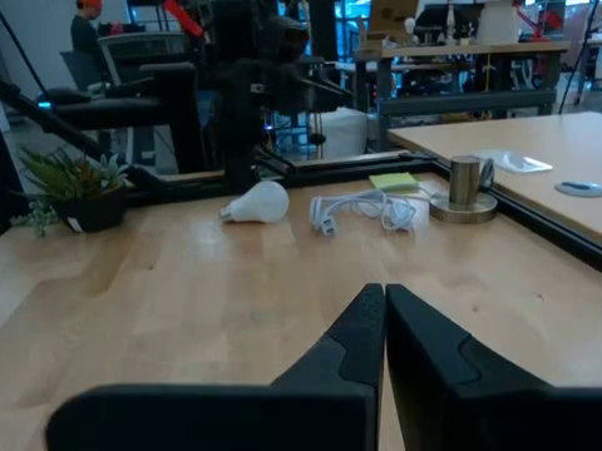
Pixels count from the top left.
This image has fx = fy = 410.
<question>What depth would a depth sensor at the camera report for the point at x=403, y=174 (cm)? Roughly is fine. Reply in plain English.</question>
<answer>It's roughly 76 centimeters from the lens.</answer>
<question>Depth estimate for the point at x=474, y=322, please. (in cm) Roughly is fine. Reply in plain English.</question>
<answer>Somewhere near 35 centimeters.</answer>
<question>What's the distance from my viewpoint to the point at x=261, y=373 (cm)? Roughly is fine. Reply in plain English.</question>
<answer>Close to 33 centimeters.</answer>
